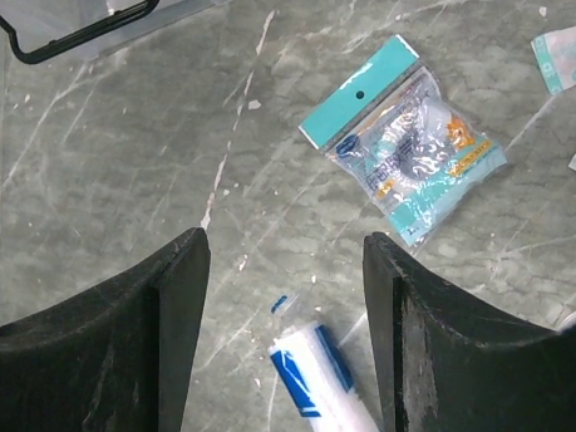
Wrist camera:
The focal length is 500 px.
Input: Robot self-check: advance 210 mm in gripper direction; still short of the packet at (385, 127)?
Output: No
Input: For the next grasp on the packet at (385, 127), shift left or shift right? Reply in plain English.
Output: Easy: right.
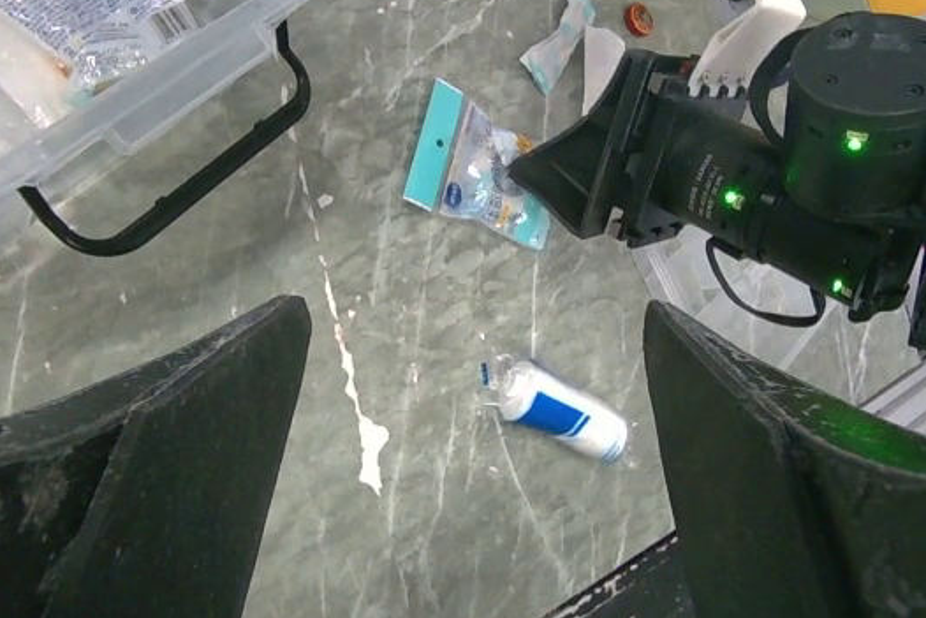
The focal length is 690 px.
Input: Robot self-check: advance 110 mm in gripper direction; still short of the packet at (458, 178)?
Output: Yes
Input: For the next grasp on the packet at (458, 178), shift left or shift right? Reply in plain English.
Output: Easy: left.
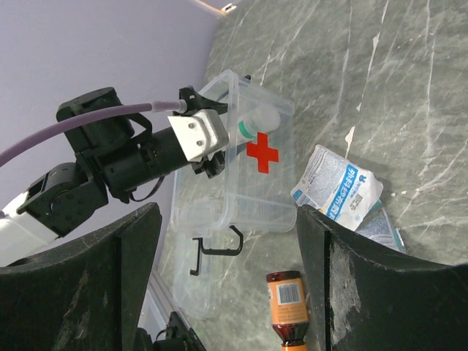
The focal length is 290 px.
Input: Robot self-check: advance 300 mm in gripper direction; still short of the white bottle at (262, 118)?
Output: No
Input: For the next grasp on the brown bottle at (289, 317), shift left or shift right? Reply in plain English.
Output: Easy: right.
